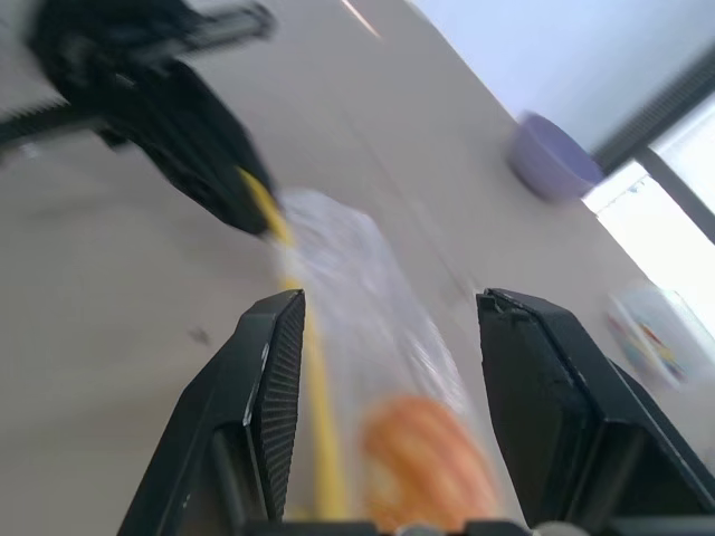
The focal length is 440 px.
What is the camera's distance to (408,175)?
1.370ft

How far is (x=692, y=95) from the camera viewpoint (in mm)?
795

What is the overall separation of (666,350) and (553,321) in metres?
0.50

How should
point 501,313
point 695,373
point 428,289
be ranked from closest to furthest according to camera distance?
point 501,313 → point 428,289 → point 695,373

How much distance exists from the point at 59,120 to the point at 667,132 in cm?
98.7

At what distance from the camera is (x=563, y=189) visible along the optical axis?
54.7 centimetres

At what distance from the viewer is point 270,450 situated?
2.66 inches

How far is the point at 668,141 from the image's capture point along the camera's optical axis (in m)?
0.82

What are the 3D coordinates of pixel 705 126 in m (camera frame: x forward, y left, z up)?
(0.797, -0.649, 0.261)

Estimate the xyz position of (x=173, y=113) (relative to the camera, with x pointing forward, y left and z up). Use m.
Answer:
(0.160, 0.065, 0.057)

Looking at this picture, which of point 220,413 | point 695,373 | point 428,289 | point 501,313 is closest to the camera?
point 220,413

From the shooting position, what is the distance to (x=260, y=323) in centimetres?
7.8

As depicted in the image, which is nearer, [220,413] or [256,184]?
[220,413]

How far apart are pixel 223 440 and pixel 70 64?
156 mm

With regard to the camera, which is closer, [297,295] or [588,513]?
[588,513]

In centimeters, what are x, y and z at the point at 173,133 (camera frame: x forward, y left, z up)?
(16.0, 6.5, 4.9)

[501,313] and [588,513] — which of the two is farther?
[501,313]

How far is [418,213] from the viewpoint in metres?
0.39

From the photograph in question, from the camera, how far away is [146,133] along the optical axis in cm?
16.1

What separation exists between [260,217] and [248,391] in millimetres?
122

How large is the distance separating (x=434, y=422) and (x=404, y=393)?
29 mm

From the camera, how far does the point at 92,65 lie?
15.2cm

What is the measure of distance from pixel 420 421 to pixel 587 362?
6.39 inches
